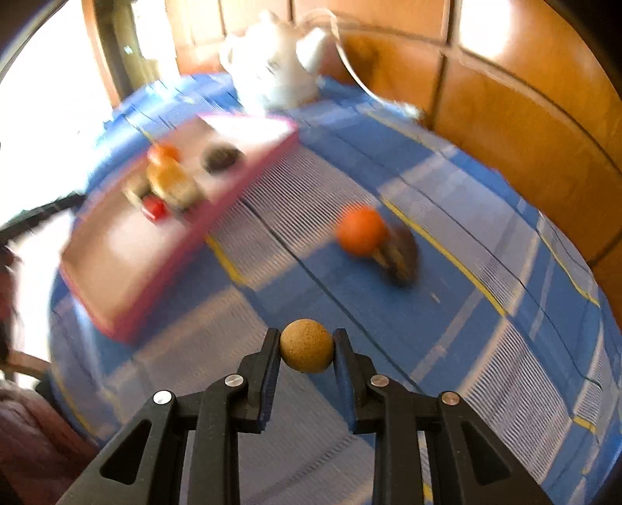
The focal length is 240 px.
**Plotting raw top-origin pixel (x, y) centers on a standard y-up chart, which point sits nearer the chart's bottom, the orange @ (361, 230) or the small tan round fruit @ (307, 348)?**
The orange

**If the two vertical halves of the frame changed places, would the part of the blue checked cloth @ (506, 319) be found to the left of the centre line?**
Yes

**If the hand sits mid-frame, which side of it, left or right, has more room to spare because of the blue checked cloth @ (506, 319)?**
Left

